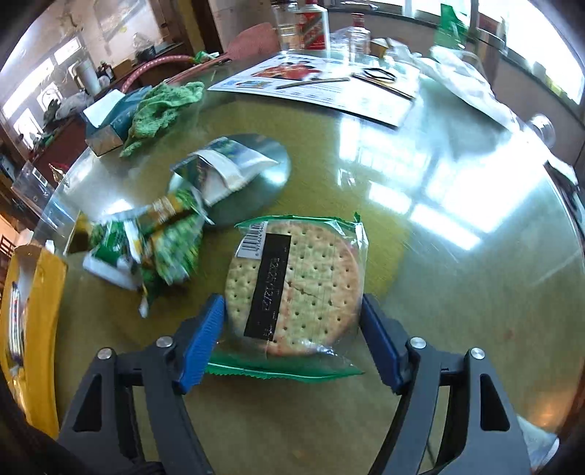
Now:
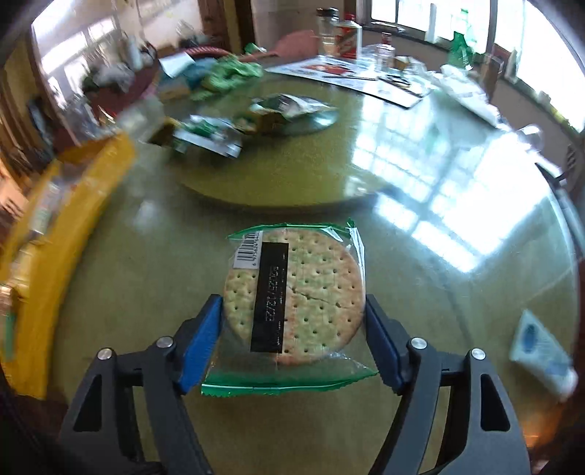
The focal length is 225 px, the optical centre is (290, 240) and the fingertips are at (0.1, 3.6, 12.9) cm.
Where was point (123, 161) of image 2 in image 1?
[55, 281]
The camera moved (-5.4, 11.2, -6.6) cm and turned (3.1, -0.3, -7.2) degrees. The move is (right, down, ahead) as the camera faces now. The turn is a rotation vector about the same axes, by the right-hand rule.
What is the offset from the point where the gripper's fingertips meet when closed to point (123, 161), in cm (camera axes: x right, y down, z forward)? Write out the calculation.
In image 1: (55, 281)
Lens distortion: too large to triangulate
Depth by eye ≈ 19.3 cm
Right of the camera ≈ -19.2 cm
Down from the camera ≈ -9.1 cm
Offset = (right, down, depth) - fingertips = (-19.2, -9.1, 19.3) - (0.1, 3.6, 12.9) = (-19.3, -12.7, 6.4) cm
Between the fingers? no
